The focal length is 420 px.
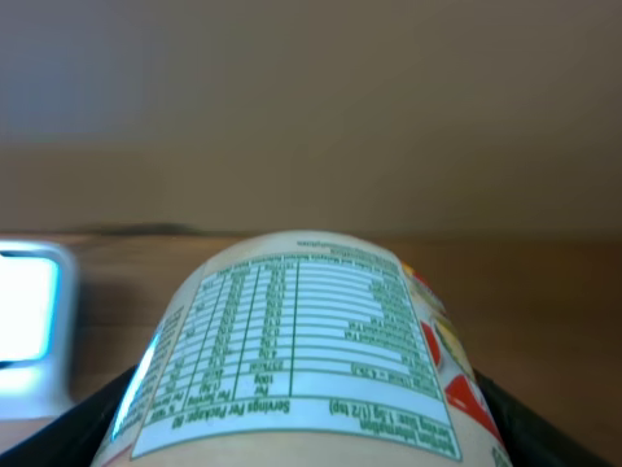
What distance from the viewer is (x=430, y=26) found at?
0.25 meters

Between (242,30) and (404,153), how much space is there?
0.535 ft

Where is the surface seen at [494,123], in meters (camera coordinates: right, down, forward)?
(0.140, -0.083, 0.321)

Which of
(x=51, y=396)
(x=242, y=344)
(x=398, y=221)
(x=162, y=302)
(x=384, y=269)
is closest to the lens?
(x=242, y=344)

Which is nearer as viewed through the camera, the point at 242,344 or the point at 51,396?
the point at 242,344

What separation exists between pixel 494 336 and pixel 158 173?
1.183ft

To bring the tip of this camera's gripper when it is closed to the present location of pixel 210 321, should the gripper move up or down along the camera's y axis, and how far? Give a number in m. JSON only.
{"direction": "up", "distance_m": 0.019}

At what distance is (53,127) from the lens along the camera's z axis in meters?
0.30

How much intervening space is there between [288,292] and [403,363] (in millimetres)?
23

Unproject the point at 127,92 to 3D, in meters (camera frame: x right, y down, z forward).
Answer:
(-0.124, -0.095, 0.281)

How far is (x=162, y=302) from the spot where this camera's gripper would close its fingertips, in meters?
0.34

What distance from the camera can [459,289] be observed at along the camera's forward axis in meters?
0.46

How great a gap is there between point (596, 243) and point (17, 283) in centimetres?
59.5

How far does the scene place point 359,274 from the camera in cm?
8.3

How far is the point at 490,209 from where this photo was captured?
1.388 feet

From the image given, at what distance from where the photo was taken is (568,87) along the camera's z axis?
29.5cm

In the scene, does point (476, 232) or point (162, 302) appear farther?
point (476, 232)

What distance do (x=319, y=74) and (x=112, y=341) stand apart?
289mm

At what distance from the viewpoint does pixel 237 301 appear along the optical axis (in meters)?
0.08

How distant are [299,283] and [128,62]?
24.6cm

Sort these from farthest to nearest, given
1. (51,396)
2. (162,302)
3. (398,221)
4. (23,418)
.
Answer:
(398,221) → (162,302) → (23,418) → (51,396)

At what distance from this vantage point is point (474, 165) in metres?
0.36

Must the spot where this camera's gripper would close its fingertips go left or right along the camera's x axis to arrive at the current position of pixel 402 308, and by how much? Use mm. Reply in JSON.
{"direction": "right", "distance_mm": 19}

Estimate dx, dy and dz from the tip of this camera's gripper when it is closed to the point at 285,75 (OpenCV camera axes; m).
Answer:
(-0.015, -0.138, 0.181)

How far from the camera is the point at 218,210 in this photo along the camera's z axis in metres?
0.40

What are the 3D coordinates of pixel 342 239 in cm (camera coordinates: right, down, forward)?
(0.7, 0.1, 9.3)

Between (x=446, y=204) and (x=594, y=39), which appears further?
(x=446, y=204)
